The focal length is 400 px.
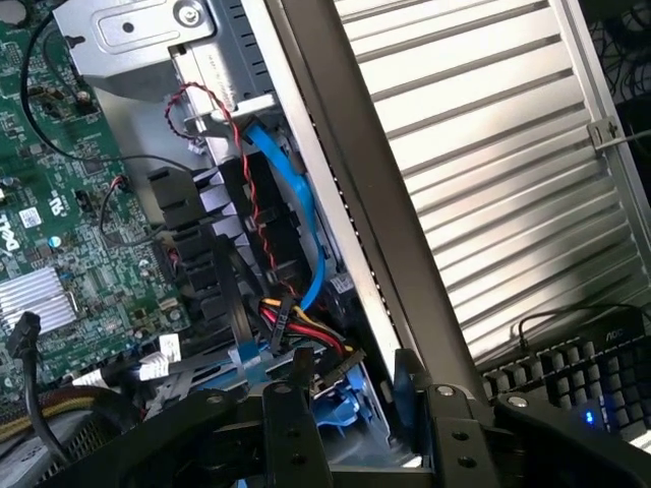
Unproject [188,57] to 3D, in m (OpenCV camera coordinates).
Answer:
(-0.086, -0.120, 0.249)

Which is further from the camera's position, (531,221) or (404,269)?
(531,221)

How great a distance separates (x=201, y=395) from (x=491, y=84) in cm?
43.4

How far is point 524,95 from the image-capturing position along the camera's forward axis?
1.404 feet

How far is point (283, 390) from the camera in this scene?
10.4cm

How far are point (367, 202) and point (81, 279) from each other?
0.239 meters

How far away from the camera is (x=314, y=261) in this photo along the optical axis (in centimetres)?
25.3

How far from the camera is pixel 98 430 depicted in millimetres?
281

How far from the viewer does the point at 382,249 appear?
0.198 m

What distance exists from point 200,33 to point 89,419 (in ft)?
0.892

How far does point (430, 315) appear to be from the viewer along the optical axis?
20.4 cm

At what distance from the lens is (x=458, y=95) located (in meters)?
0.411

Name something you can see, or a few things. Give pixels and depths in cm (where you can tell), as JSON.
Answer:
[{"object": "blue cable", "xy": [300, 193]}, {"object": "disk", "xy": [351, 408], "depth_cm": 22.3}, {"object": "case wall", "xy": [356, 234], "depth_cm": 19.9}]

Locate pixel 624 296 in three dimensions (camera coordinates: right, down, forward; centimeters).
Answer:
(33.6, 5.4, 44.6)

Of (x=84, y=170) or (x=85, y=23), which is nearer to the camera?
(x=85, y=23)

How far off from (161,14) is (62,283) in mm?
205

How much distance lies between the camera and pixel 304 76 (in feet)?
0.636

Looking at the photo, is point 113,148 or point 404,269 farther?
point 113,148
